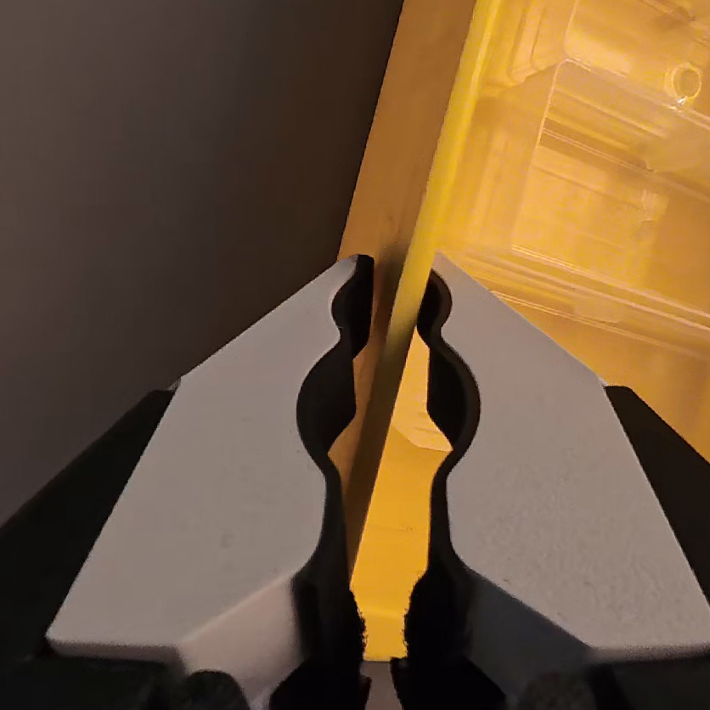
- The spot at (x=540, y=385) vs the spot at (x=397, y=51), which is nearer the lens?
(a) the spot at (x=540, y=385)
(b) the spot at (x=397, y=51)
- a
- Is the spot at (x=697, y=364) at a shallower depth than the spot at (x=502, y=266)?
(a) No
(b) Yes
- a
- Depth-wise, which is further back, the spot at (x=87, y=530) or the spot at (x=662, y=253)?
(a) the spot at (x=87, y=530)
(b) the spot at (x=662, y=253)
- b
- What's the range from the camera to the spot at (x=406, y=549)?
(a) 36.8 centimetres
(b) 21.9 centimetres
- b
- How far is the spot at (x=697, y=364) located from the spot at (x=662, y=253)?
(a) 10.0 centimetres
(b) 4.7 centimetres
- b
